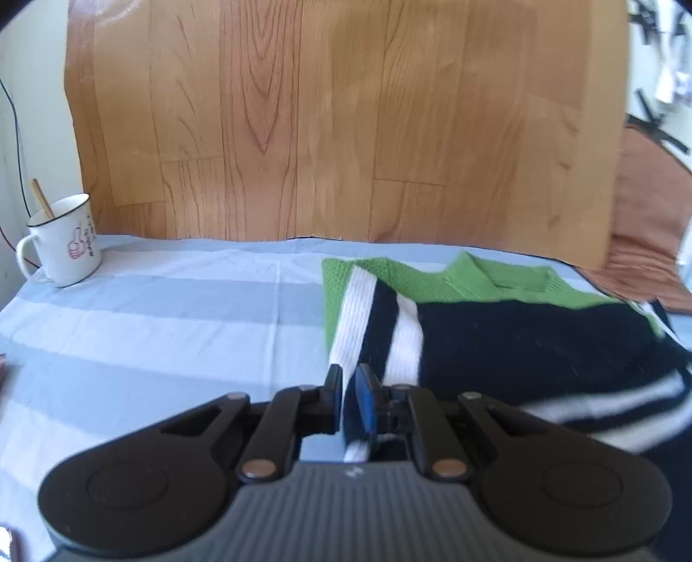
Q1. Would you say the surface at x=84, y=399 is behind the surface at x=434, y=142, depth-wise, from the camera's view? Write 1 for yes and 0 for no.
A1. 0

Q2. In three-dimensional space, how far apart are the surface at x=583, y=228 and the small knitted sweater at pixel x=519, y=342? Use centimetres.
A2. 27.5

Q3. In this picture, how far from the camera is the small knitted sweater at pixel x=519, y=342? Use centimetres.
A3. 21.4

